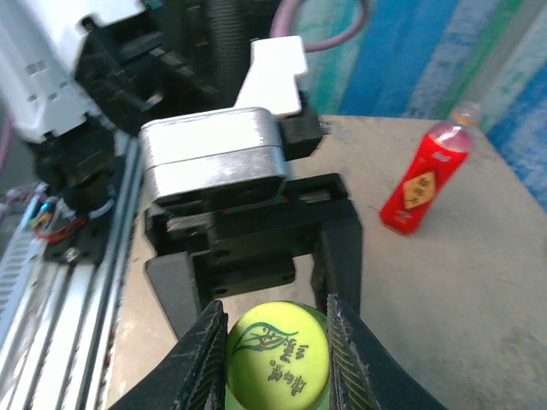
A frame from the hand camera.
Robot, is the red bottle at column 423, row 184 under 700 mm from your finger tips?
[a] Yes
[b] No
=> a
